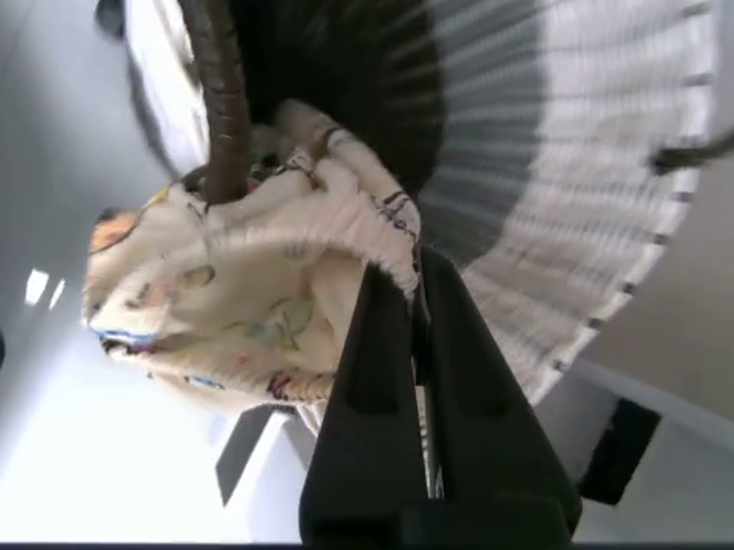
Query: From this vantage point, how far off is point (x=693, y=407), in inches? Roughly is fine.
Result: 31 in or so.
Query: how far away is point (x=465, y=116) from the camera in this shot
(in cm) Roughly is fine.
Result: Close to 52 cm.
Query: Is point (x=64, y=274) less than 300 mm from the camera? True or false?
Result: False
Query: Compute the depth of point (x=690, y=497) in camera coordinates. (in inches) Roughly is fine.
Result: 35 in from the camera.
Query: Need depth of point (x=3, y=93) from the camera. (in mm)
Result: Maybe 504 mm.
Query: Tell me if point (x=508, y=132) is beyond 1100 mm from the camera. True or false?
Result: False
